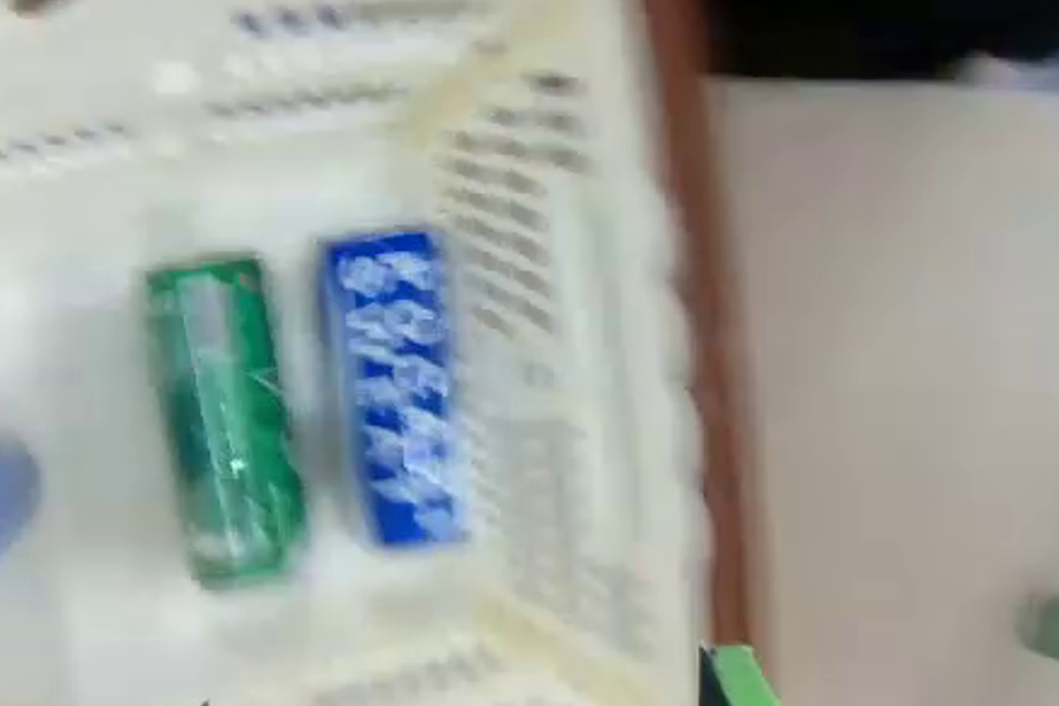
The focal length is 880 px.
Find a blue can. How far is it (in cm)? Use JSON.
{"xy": [390, 388], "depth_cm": 34.4}
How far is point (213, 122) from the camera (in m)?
0.316
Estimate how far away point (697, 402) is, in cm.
21.5
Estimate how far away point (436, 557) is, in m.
0.404
